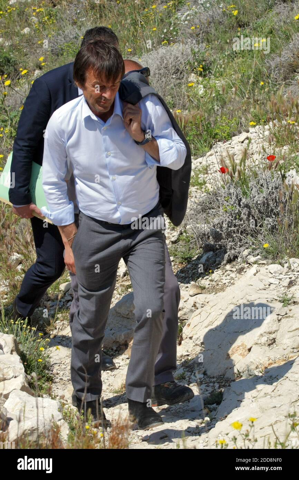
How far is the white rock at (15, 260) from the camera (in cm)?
542.6
